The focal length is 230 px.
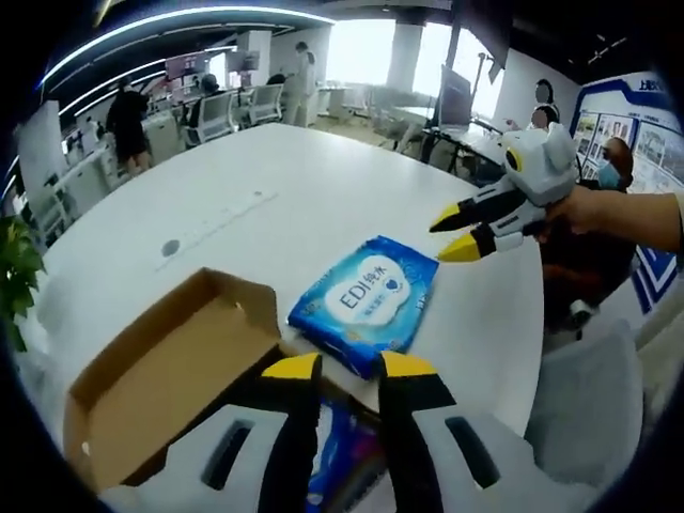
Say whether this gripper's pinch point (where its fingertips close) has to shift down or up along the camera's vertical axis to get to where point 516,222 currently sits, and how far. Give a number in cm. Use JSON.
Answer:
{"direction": "up", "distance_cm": 8.2}

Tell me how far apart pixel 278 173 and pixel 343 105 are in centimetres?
434.5

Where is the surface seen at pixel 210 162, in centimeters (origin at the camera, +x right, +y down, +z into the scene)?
(-43.3, -28.3, 55.8)

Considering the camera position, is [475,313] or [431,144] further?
[431,144]

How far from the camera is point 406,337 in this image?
0.718ft

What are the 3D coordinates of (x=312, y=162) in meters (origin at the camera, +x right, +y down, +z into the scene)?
(-0.102, -0.249, 0.573)

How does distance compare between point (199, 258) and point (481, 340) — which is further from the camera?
point (199, 258)

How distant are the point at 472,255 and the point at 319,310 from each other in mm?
168

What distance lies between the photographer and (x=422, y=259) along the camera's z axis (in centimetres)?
29.3

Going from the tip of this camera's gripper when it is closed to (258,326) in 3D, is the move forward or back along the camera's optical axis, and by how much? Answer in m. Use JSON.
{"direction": "forward", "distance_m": 0.042}

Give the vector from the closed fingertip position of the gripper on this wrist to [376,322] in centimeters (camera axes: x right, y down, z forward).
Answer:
(3.0, 1.8, 9.9)

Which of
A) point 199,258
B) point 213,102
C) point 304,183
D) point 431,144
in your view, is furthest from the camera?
point 213,102

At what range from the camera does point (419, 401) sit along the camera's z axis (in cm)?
6.5

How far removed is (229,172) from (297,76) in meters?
3.01

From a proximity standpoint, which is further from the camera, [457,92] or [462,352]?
[457,92]

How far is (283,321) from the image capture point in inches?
9.86

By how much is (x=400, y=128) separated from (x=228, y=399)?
2.52 meters

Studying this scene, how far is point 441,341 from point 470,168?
200.9 cm

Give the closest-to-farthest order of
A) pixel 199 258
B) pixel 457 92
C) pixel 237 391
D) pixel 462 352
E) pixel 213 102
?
pixel 237 391, pixel 462 352, pixel 199 258, pixel 457 92, pixel 213 102

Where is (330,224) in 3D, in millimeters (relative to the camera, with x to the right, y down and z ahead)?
(-34, -51, 386)

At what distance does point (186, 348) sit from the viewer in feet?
0.54

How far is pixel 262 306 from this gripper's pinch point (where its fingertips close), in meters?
0.07

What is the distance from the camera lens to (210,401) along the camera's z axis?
0.338 feet

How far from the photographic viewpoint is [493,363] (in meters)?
0.23

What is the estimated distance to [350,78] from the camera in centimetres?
382.1

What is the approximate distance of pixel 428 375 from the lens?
8.4cm

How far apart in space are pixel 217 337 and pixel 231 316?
0.03 m
